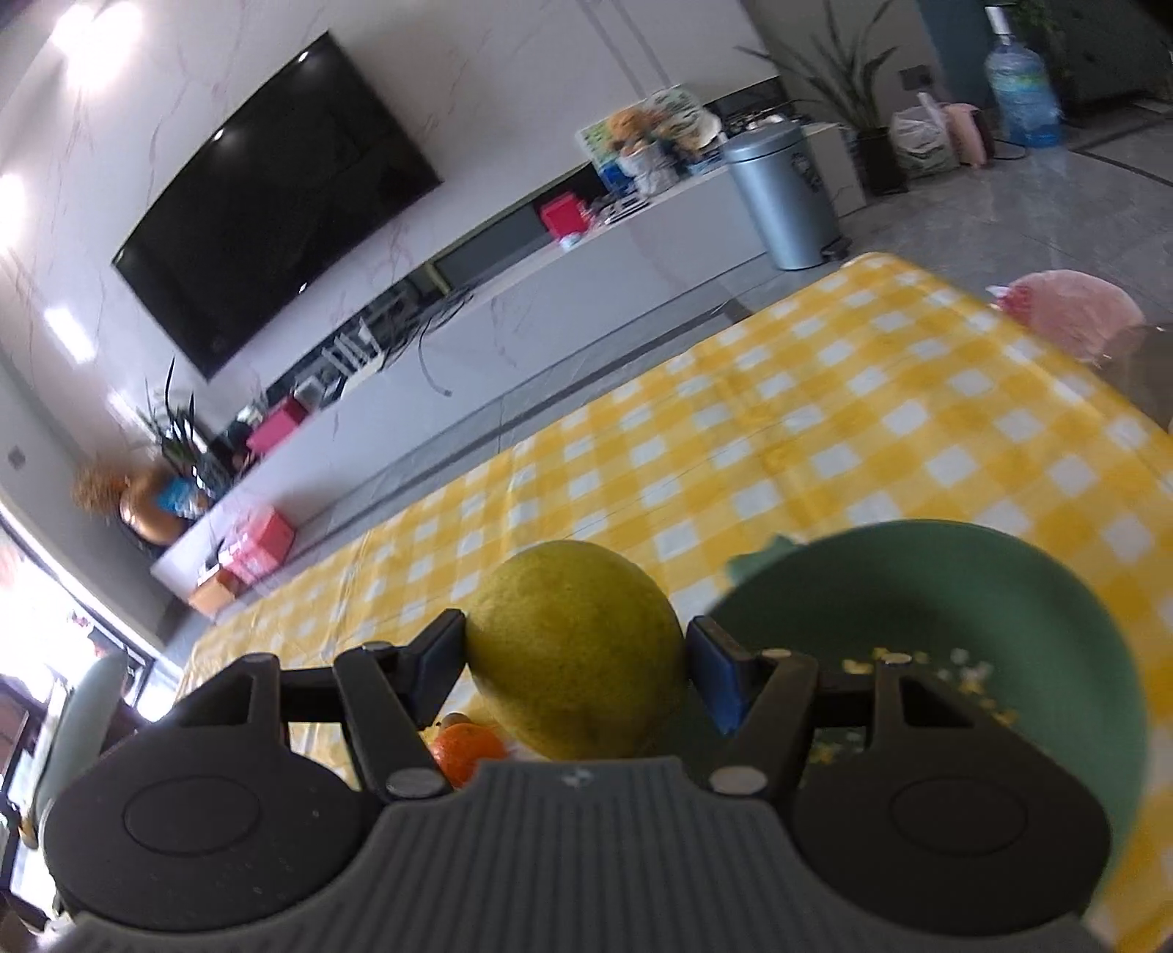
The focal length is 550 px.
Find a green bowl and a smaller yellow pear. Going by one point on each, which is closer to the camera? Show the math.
Green bowl: at (954, 609), depth ~ 19.7 cm
Smaller yellow pear: at (580, 653), depth ~ 11.3 cm
Comparison: 11.3 < 19.7
Closer to the camera: smaller yellow pear
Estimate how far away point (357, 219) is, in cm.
153.4
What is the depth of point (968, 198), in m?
1.216
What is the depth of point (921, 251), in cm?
117.7
